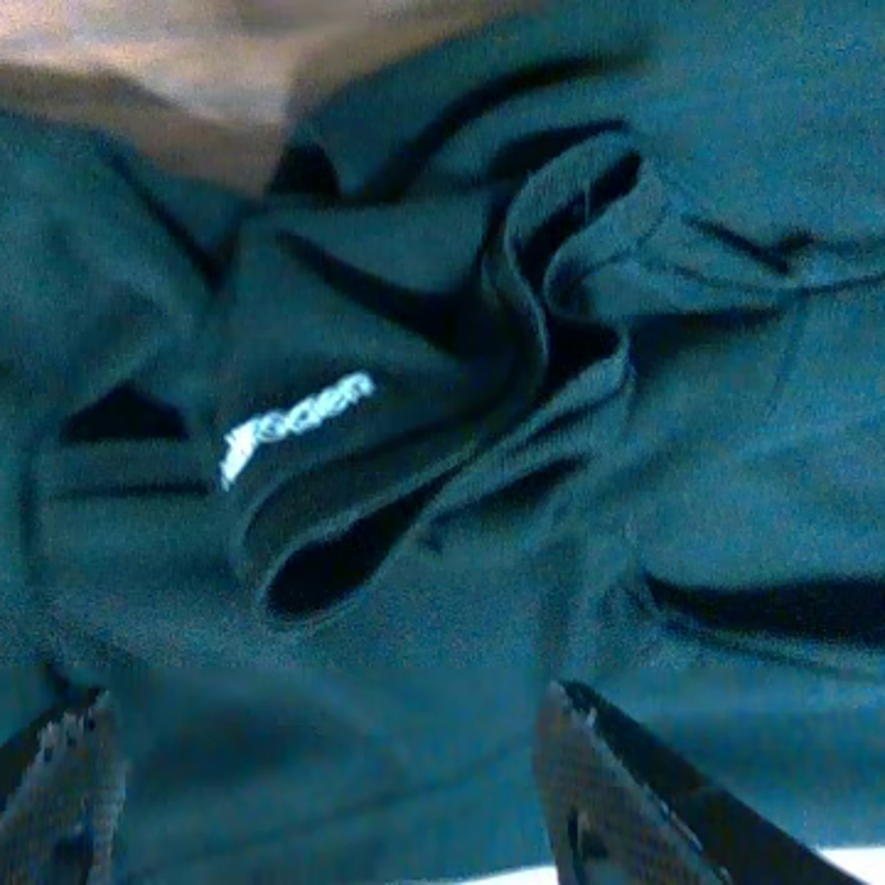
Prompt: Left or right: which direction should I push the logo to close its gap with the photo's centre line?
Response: Right

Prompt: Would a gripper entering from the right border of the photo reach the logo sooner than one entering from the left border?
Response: No

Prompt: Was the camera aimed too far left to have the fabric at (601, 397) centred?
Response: Yes

